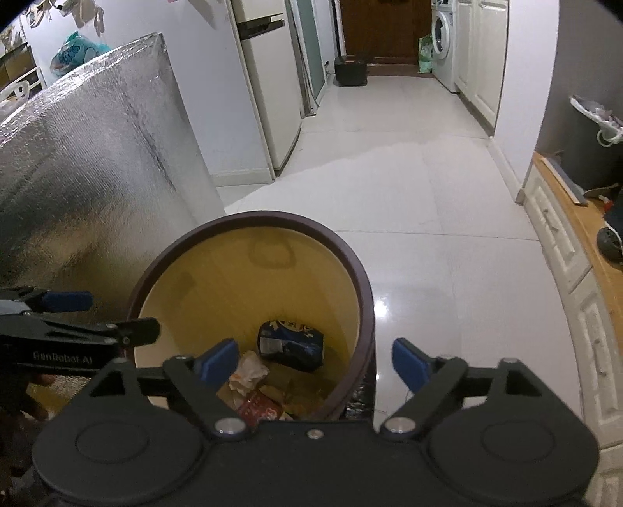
Would you say pixel (418, 100) is behind the glossy floor at (428, 234), depth-wise, from the camera's view? True or false?
true
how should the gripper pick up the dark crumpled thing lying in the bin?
reach in from above, pinch gently
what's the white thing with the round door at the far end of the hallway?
it looks like a front-loading washing machine.
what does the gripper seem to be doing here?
it seems to be throwing something into a trash bin or reaching in to take something out.
